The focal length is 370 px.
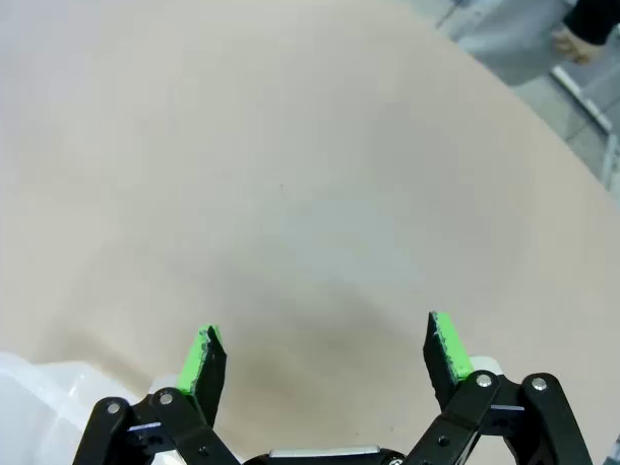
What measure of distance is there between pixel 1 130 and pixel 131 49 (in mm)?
136

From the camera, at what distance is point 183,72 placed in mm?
254

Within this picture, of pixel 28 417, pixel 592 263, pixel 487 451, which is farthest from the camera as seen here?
pixel 592 263

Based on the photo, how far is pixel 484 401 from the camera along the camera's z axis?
0.089 meters

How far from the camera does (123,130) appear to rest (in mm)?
243

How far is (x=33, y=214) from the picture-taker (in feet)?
0.742

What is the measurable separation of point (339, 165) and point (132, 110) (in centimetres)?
16.1

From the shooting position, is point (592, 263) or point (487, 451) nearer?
point (487, 451)

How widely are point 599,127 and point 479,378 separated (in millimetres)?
1983

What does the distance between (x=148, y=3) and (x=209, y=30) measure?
0.071m

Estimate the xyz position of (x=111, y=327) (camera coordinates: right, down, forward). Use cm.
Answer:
(-13.8, 6.5, 22.5)

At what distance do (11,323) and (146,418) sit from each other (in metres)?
0.220

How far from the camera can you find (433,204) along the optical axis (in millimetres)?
265

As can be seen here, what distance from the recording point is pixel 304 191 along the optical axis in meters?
0.254

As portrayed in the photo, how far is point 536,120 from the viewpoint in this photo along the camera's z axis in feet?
0.952

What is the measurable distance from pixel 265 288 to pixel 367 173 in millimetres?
108

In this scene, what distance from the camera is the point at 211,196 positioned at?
0.805 ft

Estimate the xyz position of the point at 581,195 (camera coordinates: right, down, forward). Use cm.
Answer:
(26.2, -3.7, 28.8)

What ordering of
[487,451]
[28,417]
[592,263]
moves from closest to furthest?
[28,417], [487,451], [592,263]

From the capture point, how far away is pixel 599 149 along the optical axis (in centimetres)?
137.6

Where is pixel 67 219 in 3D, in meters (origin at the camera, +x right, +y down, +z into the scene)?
(-0.177, -0.010, 0.230)

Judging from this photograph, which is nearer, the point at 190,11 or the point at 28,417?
the point at 28,417
